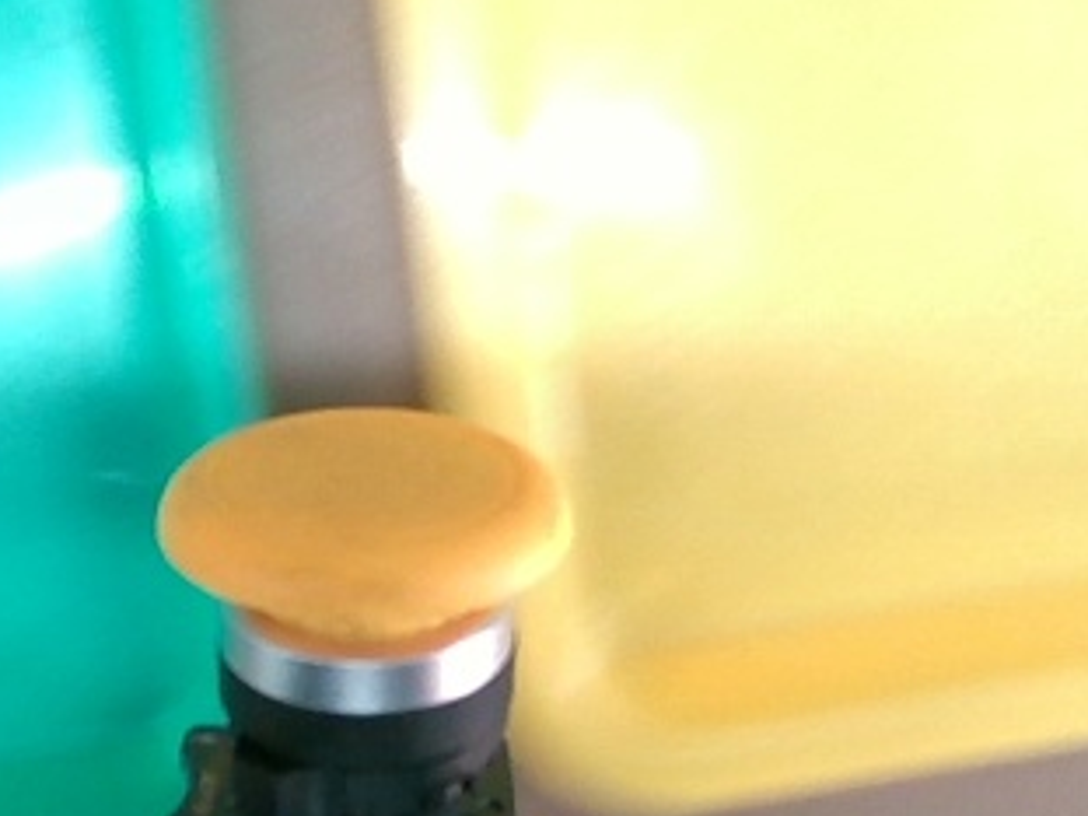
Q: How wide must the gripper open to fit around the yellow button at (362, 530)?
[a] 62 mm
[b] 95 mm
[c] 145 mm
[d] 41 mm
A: d
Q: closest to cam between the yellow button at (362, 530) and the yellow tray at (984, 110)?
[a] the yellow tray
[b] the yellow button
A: b
